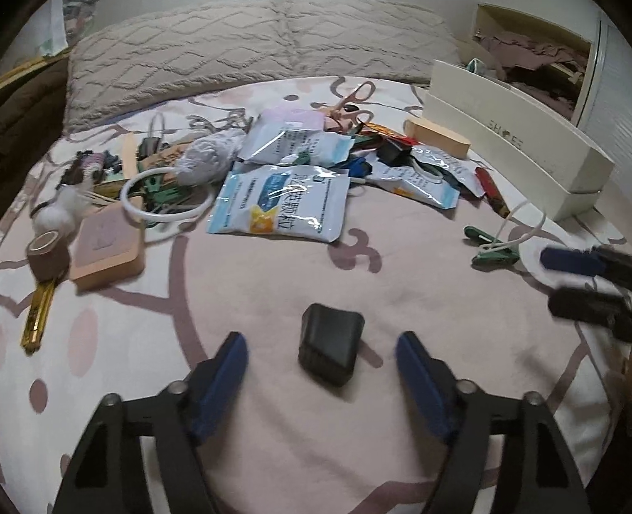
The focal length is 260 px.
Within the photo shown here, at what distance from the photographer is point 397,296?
0.137 meters

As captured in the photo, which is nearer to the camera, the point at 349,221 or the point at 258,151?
the point at 349,221

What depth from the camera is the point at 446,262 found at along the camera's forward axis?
0.156 meters

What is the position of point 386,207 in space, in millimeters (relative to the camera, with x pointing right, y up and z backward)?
(54, 38, -190)

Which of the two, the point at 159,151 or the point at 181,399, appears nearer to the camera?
the point at 181,399

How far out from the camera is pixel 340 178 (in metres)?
0.187

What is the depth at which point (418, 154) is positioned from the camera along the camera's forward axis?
0.758ft

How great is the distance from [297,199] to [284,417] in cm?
13.6

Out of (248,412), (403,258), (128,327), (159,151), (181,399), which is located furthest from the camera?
(159,151)

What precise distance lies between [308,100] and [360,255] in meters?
0.333

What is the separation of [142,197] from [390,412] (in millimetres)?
231

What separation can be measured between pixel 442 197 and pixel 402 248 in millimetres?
76

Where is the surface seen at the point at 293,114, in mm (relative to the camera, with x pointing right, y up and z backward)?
(-25, 153, -244)

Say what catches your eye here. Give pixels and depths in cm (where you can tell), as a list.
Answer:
- tan block (438, 136): 27.1 cm
- pink patterned blanket (281, 284): 14.3 cm
- white open box (519, 143): 23.2 cm
- grey pillow (255, 46)
- small black box (330, 344): 9.9 cm
- tape roll (47, 250)

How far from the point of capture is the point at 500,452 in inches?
2.80

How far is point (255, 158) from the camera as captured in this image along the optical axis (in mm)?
195

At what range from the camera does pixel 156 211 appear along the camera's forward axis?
7.06 inches

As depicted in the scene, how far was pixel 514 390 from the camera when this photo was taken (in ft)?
0.307
